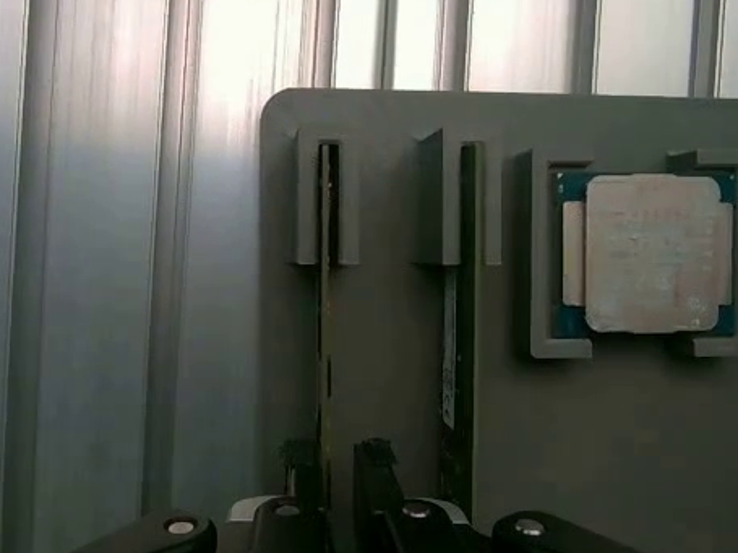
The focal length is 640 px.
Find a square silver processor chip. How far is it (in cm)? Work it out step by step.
Pixel: (659, 231)
Edges: (658, 174), (658, 333)
Size in the image = 333 - 174 = 159 px
Real size: about 4.3 cm
Depth = focal length * real size / size in the image = 640 * 4.3 / 159 = 17.3 cm
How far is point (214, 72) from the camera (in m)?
0.185
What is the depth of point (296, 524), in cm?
9.7
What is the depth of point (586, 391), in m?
0.184
